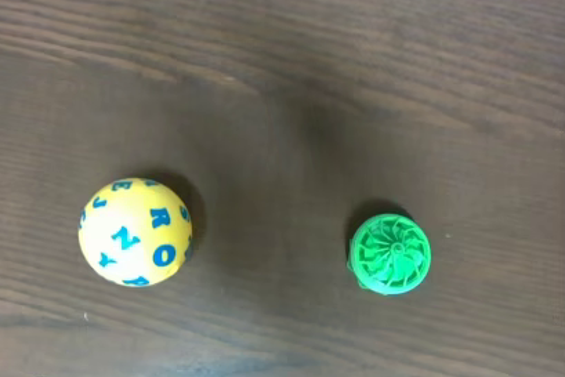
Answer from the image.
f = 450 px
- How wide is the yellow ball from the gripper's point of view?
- 0.062 metres
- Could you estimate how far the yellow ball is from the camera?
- 0.244 metres
